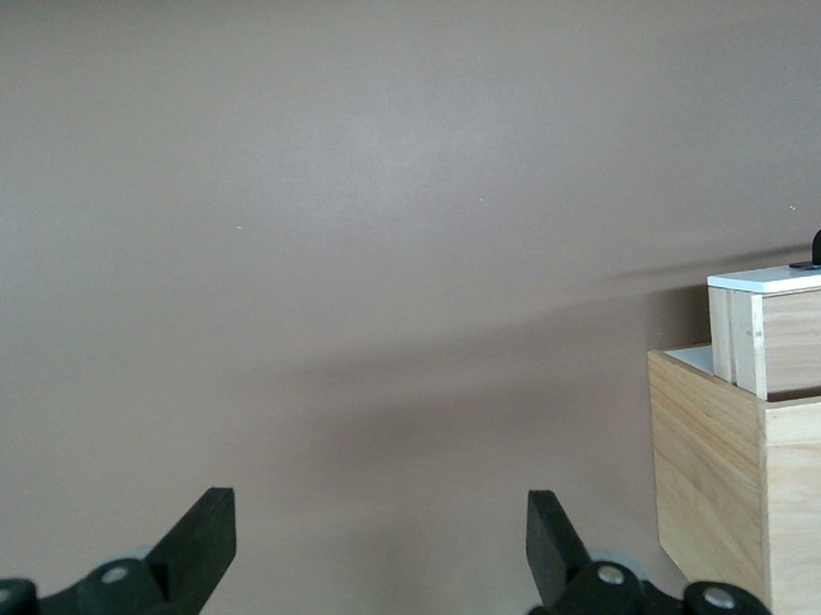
> From the jaws, how far left or right is the box at [765, 310]?
The lateral move that lines the hand up with the box at [765, 310] is 11.3 in to the right.
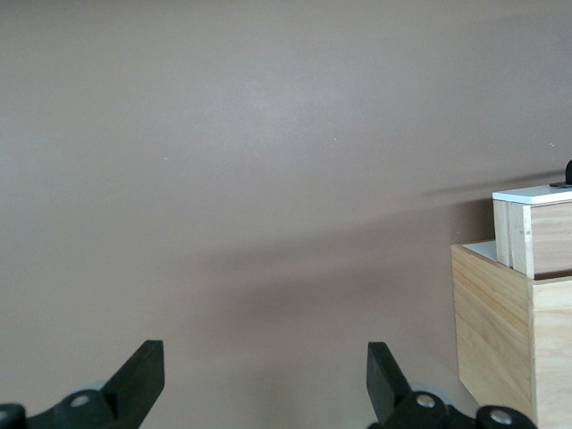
> From the jaws, how far left or right is the box at [513, 317]?
The lateral move that lines the hand up with the box at [513, 317] is 11.4 in to the right.
